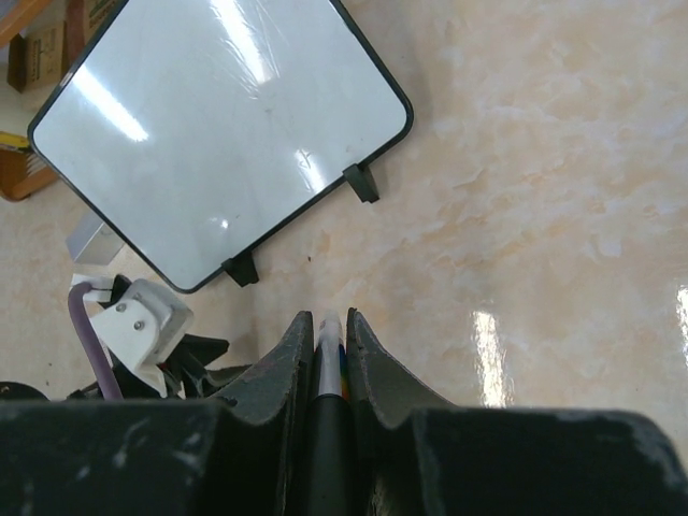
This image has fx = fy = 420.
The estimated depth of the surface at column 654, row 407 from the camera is 25.4 centimeters.
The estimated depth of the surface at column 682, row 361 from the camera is 24.9 centimeters.
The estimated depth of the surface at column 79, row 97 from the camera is 33.4 centimeters.
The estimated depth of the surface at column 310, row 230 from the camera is 39.3 centimeters.
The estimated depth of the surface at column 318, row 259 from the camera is 38.6 centimeters.
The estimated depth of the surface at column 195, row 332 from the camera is 46.1 centimeters.
